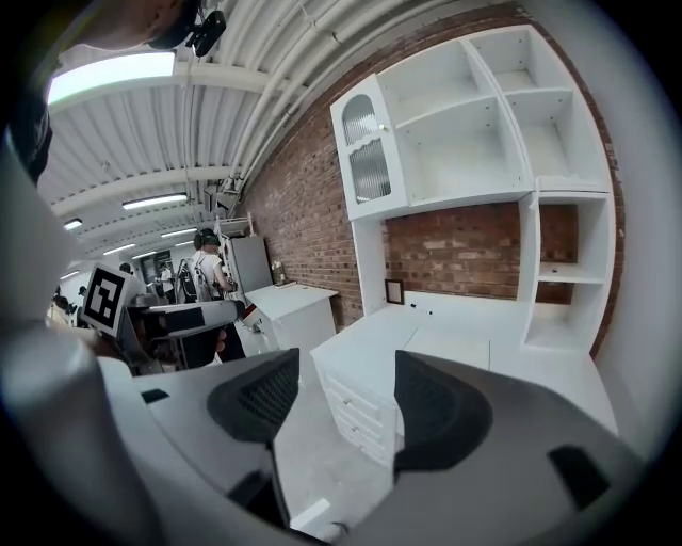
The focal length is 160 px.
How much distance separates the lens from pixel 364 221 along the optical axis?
82.6 cm

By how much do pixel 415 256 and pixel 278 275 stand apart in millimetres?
1976

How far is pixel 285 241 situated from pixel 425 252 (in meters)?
1.729

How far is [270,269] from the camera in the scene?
2.585m

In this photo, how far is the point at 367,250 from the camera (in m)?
0.843

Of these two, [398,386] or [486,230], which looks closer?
[398,386]

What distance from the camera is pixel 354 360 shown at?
544 mm

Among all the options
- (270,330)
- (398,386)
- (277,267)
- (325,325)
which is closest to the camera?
(398,386)

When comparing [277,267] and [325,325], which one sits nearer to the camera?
[325,325]

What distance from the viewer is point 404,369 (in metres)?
0.082

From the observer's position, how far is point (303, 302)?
1314mm

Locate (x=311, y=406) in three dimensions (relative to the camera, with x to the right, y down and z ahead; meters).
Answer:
(-0.260, 1.065, 1.058)

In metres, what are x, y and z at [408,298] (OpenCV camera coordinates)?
(0.375, 0.145, 0.898)

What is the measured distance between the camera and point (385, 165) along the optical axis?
0.562m

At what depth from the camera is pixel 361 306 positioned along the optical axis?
132.4 centimetres

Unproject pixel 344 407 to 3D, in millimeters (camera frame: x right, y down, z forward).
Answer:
(2, 569, 566)

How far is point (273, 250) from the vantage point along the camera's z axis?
2368 mm

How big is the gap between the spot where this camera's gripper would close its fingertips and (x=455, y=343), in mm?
614

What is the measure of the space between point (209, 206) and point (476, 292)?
16.186 ft

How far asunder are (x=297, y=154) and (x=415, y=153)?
134.0 cm

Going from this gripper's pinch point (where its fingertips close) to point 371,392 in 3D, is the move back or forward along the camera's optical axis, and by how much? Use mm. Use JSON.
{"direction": "forward", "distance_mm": 300}

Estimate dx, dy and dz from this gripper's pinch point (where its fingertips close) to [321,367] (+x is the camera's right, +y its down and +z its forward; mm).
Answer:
(-86, 327, 488)

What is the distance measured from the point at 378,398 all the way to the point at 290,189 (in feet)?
6.409

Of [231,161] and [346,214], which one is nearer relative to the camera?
[346,214]

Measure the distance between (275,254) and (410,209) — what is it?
2184mm

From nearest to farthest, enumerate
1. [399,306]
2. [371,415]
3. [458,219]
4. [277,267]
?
[371,415]
[458,219]
[399,306]
[277,267]

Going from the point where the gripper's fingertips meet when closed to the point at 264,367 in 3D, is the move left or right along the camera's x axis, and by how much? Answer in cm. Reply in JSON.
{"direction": "left", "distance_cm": 3.1}
